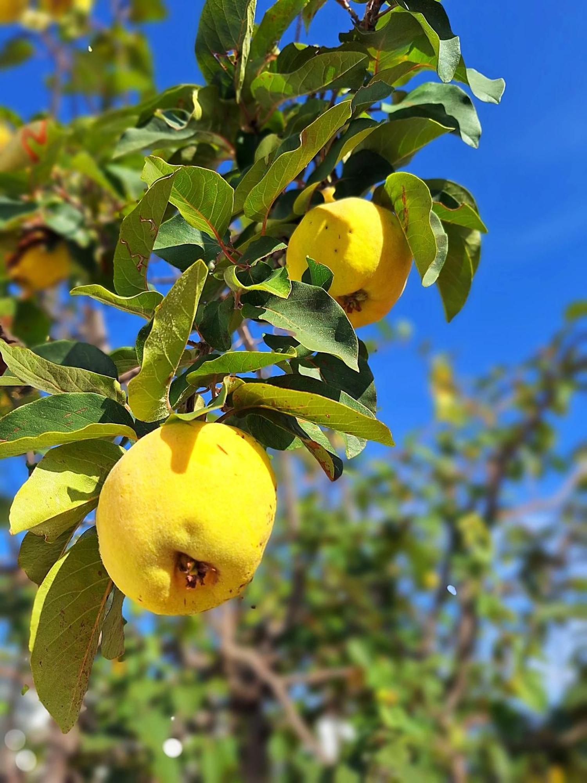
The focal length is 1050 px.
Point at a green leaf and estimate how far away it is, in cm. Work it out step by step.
Location: (69, 628)
Edge pixels: (61, 729), (87, 531)
Size in the image = √((87 - 61)² + (729 - 531)²) = 200 px
True size ≈ 8.8 cm
Depth = focal length × true size / size in the image = 1050 × 8.8 / 200 = 46.2 cm
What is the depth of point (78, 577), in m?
0.463
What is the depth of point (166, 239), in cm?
48.3
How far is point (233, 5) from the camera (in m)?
0.564
